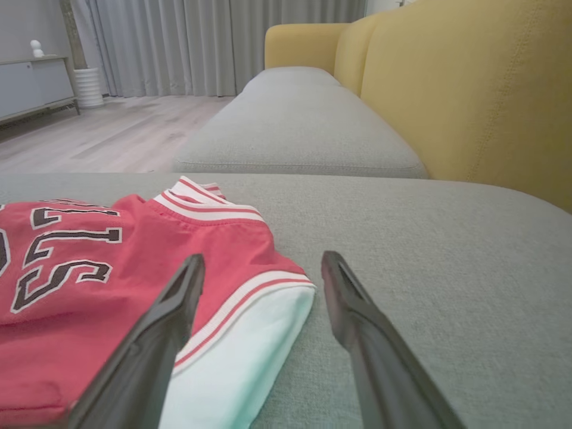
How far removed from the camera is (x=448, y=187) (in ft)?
1.396

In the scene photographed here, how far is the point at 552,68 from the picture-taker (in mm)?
470

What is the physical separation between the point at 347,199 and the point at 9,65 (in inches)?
109.52

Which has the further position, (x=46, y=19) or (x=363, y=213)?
(x=46, y=19)

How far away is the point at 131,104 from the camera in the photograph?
3.174 metres

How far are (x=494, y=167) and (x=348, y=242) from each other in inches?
17.02

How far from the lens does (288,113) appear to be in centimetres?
84.6

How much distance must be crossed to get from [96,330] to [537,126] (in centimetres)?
66.2

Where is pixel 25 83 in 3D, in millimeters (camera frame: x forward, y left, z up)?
(2071, 1975, 1009)

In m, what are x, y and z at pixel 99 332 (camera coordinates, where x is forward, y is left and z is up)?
(0.166, 0.116, -0.073)

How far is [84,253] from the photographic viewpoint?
7.55 inches

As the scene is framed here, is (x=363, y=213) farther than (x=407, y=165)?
No

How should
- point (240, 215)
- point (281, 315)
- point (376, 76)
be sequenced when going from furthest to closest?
point (376, 76) > point (240, 215) > point (281, 315)

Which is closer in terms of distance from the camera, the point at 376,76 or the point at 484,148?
the point at 484,148

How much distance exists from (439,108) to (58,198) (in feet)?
2.375

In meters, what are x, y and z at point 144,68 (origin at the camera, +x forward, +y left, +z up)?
(3.545, 1.727, 1.789)

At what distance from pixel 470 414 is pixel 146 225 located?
0.790 feet

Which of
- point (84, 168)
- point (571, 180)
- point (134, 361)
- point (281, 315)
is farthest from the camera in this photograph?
point (84, 168)

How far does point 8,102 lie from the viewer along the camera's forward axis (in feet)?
6.342

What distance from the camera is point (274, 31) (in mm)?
2637

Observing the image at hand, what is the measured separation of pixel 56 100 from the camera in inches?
94.53

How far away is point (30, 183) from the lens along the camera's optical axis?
38.8 cm

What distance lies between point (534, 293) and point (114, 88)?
14.680 feet
